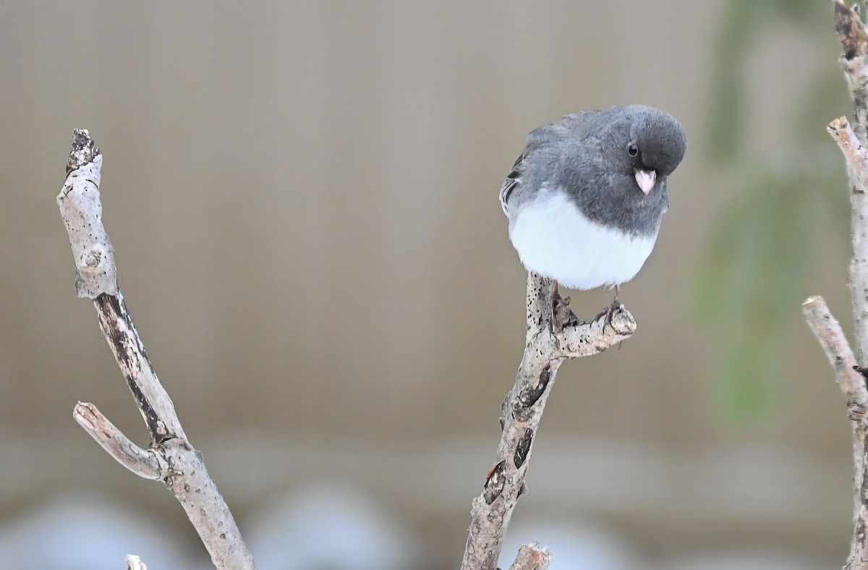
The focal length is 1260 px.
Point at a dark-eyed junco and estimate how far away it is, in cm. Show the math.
Position in the image: (592, 194)
Opposite edges: (534, 272), (654, 108)
Size in the image = √((654 - 534)² + (272 - 108)²) = 203 px
Physical size ≈ 8.4 cm
Depth = focal length · physical size / size in the image = 1260 · 8.4 / 203 = 52.1 cm
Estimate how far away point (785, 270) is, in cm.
63.3
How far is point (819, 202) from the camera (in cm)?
63.4
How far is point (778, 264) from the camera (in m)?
0.631
